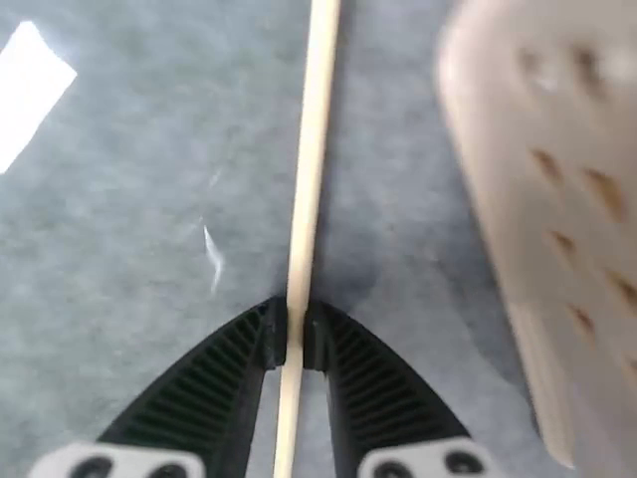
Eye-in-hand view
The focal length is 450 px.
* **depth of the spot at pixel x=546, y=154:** 7.1 cm
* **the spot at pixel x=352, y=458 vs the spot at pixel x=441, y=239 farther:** the spot at pixel x=441, y=239
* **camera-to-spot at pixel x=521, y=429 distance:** 14.0 cm
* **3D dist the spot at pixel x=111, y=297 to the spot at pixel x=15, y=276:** 2.3 cm
